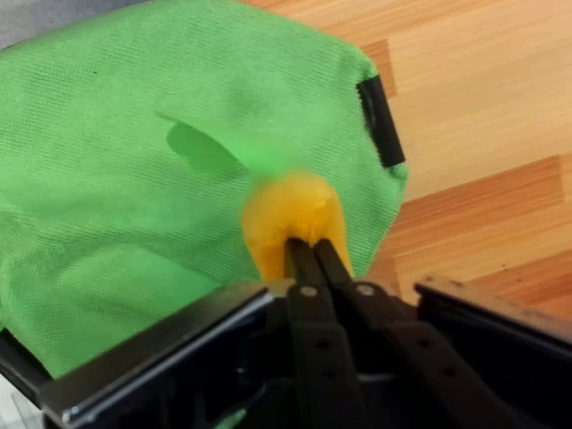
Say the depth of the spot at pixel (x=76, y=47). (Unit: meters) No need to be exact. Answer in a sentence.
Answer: The distance between the lens and the spot at pixel (x=76, y=47) is 0.23 meters.
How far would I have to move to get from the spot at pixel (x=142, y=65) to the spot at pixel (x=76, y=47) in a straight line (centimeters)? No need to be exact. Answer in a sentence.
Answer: The spot at pixel (x=76, y=47) lies at a distance from the spot at pixel (x=142, y=65) of about 3 centimeters.
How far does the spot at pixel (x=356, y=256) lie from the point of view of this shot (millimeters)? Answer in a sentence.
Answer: The z-distance from the camera to the spot at pixel (x=356, y=256) is 282 millimeters.
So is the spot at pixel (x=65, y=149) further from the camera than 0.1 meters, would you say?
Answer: yes
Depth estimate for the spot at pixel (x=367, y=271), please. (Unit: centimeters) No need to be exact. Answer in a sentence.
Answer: The camera sees the spot at pixel (x=367, y=271) at a depth of 29 centimeters.
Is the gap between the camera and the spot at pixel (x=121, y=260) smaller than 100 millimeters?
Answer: no
